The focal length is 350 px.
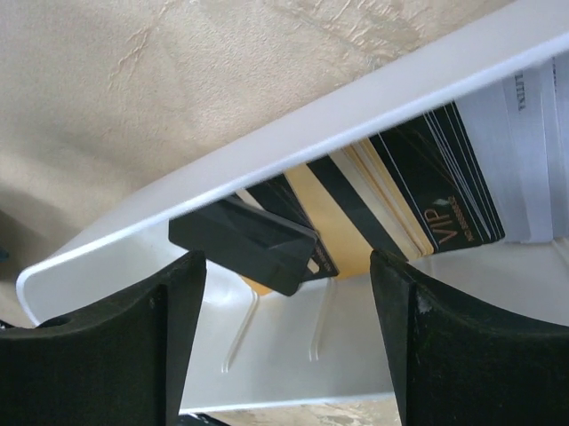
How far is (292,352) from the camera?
17.4cm

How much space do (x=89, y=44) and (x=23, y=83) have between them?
0.177 feet

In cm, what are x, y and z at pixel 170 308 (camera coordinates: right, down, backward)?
(-3.7, 2.8, -10.6)

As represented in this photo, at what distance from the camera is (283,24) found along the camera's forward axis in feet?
0.48

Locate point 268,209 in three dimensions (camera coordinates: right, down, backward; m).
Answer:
(-0.012, -0.004, -0.188)

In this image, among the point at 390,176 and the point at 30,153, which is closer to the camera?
the point at 390,176

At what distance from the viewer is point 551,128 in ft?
0.45

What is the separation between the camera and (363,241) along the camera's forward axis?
0.18m

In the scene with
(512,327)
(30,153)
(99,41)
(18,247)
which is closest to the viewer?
(512,327)

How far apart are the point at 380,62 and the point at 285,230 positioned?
93 mm

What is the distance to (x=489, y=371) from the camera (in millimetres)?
61

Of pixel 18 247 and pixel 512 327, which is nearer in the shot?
pixel 512 327

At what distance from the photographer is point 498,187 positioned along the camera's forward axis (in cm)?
15.1

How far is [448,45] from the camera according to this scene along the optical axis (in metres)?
0.12

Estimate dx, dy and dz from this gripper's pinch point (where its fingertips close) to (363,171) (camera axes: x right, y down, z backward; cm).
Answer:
(3.4, -3.7, -0.9)

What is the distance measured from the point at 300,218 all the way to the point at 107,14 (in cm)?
13.4

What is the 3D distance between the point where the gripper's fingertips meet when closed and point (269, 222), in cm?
4.2

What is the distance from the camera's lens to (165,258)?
22.8cm

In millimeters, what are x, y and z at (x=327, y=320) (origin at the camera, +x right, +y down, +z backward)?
(19, 53, -181)

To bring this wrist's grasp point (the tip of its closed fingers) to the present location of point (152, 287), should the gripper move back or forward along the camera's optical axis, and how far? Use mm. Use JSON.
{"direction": "back", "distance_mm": 51}

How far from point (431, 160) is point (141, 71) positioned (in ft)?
0.47

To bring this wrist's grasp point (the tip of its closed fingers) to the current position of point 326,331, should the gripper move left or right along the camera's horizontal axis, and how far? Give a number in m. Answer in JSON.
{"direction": "right", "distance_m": 0.019}

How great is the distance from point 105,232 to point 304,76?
0.10 metres

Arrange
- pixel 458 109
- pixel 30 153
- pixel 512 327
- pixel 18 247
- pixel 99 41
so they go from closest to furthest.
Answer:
pixel 512 327
pixel 458 109
pixel 99 41
pixel 30 153
pixel 18 247

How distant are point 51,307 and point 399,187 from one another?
0.579 ft

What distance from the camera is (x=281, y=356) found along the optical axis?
0.17 metres

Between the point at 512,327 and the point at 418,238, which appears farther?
the point at 418,238
